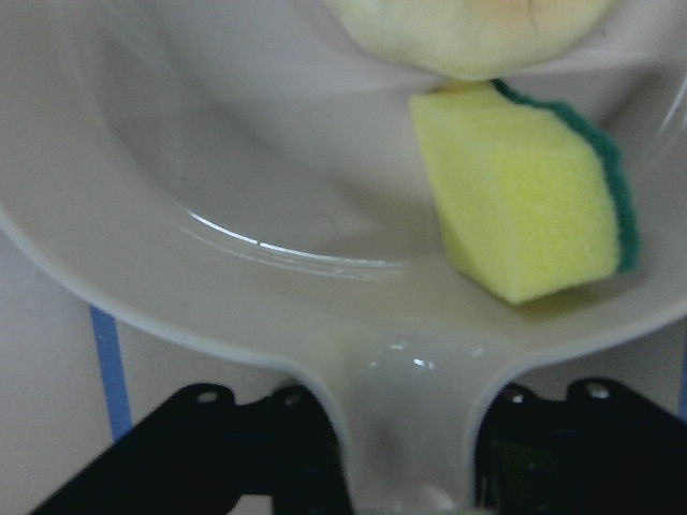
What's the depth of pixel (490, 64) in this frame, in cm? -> 13.8 centimeters.
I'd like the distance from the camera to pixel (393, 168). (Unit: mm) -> 163 millimeters.
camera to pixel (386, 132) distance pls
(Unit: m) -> 0.160 meters.
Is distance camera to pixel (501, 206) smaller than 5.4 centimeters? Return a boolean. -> False
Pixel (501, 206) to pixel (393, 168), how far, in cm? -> 5.6 centimeters.
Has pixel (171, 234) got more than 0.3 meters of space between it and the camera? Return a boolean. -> False
